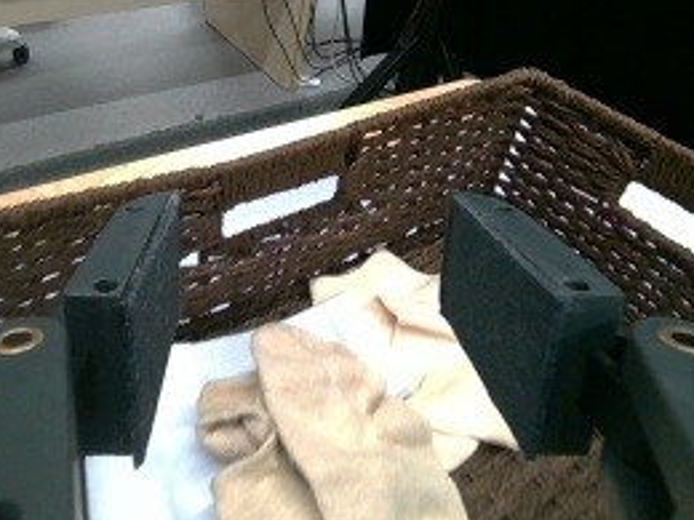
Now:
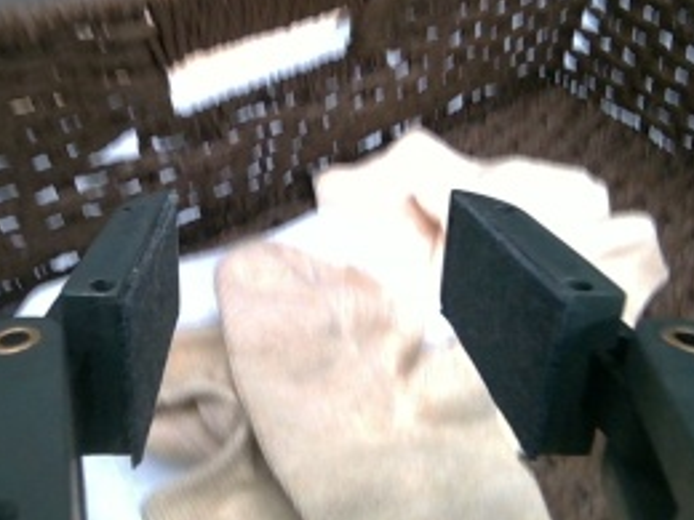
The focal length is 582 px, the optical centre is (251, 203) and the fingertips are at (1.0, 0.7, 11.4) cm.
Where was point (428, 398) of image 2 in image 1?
[386, 427]
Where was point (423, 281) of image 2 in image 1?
[385, 356]
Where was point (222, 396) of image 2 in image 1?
[259, 415]
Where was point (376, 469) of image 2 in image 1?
[352, 461]
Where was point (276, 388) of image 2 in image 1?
[292, 412]
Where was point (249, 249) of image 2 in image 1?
[271, 328]
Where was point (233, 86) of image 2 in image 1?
[261, 221]
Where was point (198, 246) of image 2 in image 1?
[231, 330]
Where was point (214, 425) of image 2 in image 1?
[255, 432]
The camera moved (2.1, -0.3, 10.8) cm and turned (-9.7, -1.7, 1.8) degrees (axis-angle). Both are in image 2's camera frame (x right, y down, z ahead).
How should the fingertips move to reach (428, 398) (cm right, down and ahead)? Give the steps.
In image 1: (386, 427)
Lens distortion: small
Without the rotation = (386, 427) rotated by (9.7, 1.7, -1.8) degrees = (403, 317)
Disparity in y = 317 - 398 = -81 px
Pixels from centre = 317 - 203 = 114 px
Depth = (focal length * move down - pixels from centre * move ahead) / disparity = (582 * (-0.3) - 114 * 10.8) / (-81) = (-174.6 - 1231.2) / (-81) = -1405.8 / (-81) = 17.4 cm
Right of the camera = (x - centre x) * depth / focal length = (428 - 251) * 17.4 / 582 = 5.3 cm
Down from the camera = (y - centre y) * depth / focal length = (398 - 203) * 17.4 / 582 = 5.8 cm
Offset = (right, down, depth) - fingertips = (5.3, 5.8, 17.4) - (1.0, 0.7, 11.4) = (4.3, 5.1, 6.0) cm
Would closing now pinch that exact spot? no
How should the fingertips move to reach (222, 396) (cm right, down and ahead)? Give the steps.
In image 1: (259, 415)
Lens distortion: small
Without the rotation = (259, 415) rotated by (9.7, 1.7, -1.8) degrees = (280, 308)
Disparity in y = 308 - 396 = -88 px
Pixels from centre = 308 - 203 = 105 px
Depth = (focal length * move down - pixels from centre * move ahead) / disparity = (582 * (-0.3) - 105 * 10.8) / (-88) = (-174.6 - 1134) / (-88) = -1308.6 / (-88) = 14.9 cm
Right of the camera = (x - centre x) * depth / focal length = (222 - 251) * 14.9 / 582 = -0.7 cm
Down from the camera = (y - centre y) * depth / focal length = (396 - 203) * 14.9 / 582 = 4.9 cm
Offset = (right, down, depth) - fingertips = (-0.7, 4.9, 14.9) - (1.0, 0.7, 11.4) = (-1.7, 4.2, 3.5) cm
Would closing now pinch that exact spot? no
